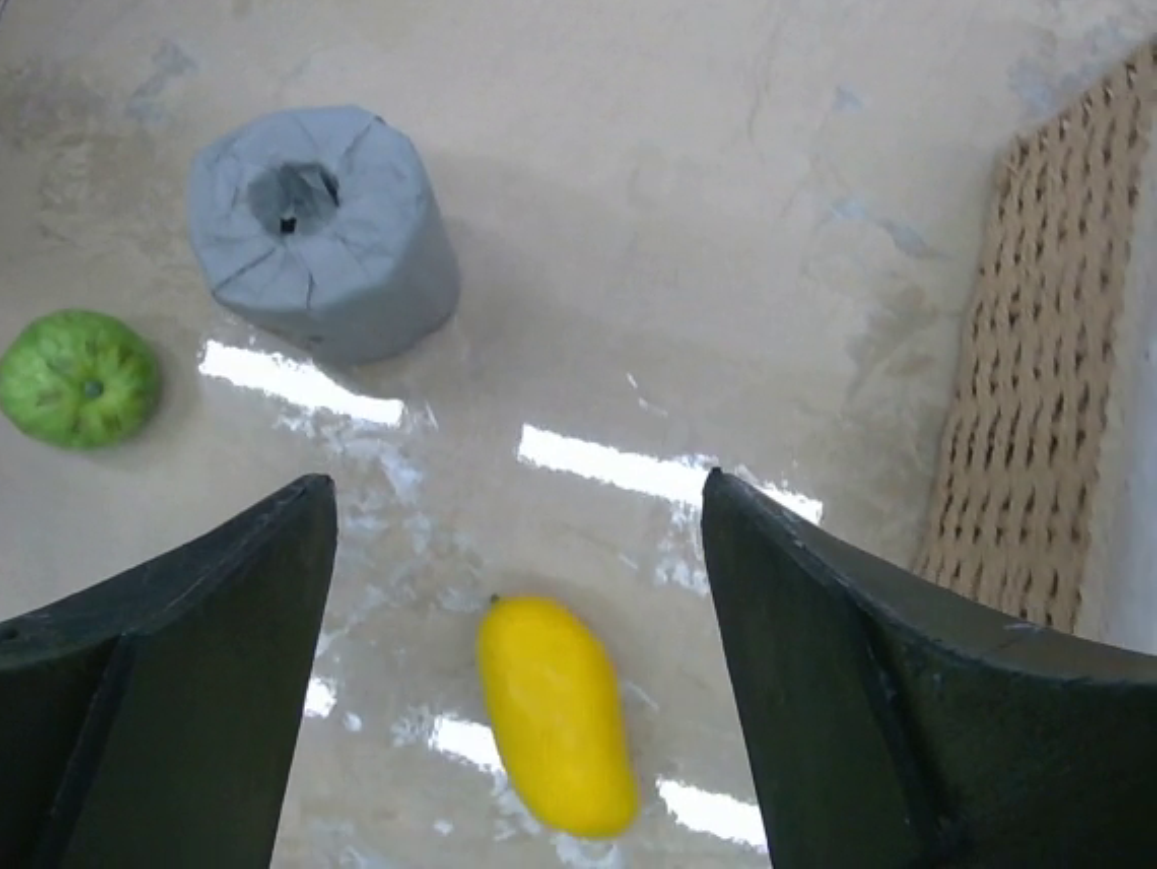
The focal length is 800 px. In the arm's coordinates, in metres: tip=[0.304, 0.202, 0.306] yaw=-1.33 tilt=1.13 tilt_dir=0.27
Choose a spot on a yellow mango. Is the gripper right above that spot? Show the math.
Yellow mango: at (545, 666)
Spot straight below the gripper: (557, 561)
Gap right in the image ≈ -0.004 m
Gap up in the image ≈ -0.049 m
Image right, in the arm's axes = (cos(yaw), sin(yaw)) = (cos(-1.33), sin(-1.33)) = (0.238, -0.971)
Image up, in the arm's axes = (-sin(yaw), cos(yaw)) = (0.971, 0.238)
Move = gap right · image right + gap up · image up = -0.004 · (0.238, -0.971) + (-0.049) · (0.971, 0.238) = (-0.049, -0.008) m
Target = tip + move = (0.304, 0.202) + (-0.049, -0.008) = (0.255, 0.194) m
Length of the move = √((-0.049)² + (-0.008)²) = 0.050 m
Lined up (within 0.02 m)? 0.050 ≥ 0.02, so no
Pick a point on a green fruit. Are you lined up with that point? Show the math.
Green fruit: at (76, 382)
Spot straight below the gripper: (557, 561)
Gap right in the image ≈ -0.240 m
Gap up in the image ≈ 0.085 m
Image right, in the arm's axes = (cos(yaw), sin(yaw)) = (cos(-1.33), sin(-1.33)) = (0.238, -0.971)
Image up, in the arm's axes = (-sin(yaw), cos(yaw)) = (0.971, 0.238)
Move = gap right · image right + gap up · image up = -0.240 · (0.238, -0.971) + 0.085 · (0.971, 0.238) = (0.025, 0.253) m
Target = tip + move = (0.304, 0.202) + (0.025, 0.253) = (0.329, 0.455) m
Length of the move = √(0.025² + 0.253²) = 0.254 m
Lined up (within 0.02 m)? 0.254 ≥ 0.02, so no
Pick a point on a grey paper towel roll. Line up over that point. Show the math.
Grey paper towel roll: at (319, 240)
Spot straight below the gripper: (557, 561)
Gap right in the image ≈ -0.099 m
Gap up in the image ≈ 0.132 m
Image right, in the arm's axes = (cos(yaw), sin(yaw)) = (cos(-1.33), sin(-1.33)) = (0.238, -0.971)
Image up, in the arm's axes = (-sin(yaw), cos(yaw)) = (0.971, 0.238)
Move = gap right · image right + gap up · image up = -0.099 · (0.238, -0.971) + 0.132 · (0.971, 0.238) = (0.105, 0.128) m
Target = tip + move = (0.304, 0.202) + (0.105, 0.128) = (0.409, 0.330) m
Length of the move = √(0.105² + 0.128²) = 0.166 m
Lined up before moving (within 0.02 m)? 0.166 ≥ 0.02, so no
